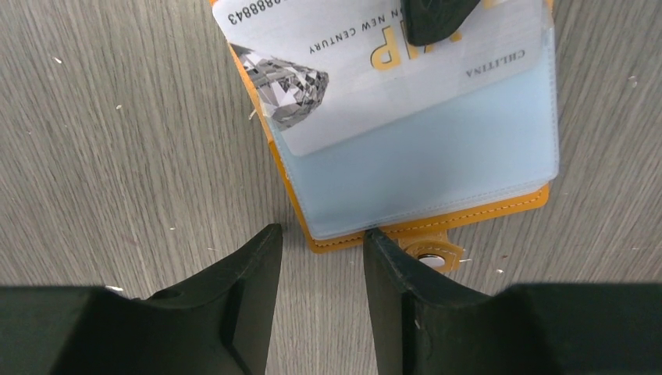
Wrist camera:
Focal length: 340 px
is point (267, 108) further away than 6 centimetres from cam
yes
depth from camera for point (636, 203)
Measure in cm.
14.5
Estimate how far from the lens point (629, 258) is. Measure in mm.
160
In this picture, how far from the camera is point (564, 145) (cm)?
13.2
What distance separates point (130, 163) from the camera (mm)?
138
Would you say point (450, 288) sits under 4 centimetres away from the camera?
no
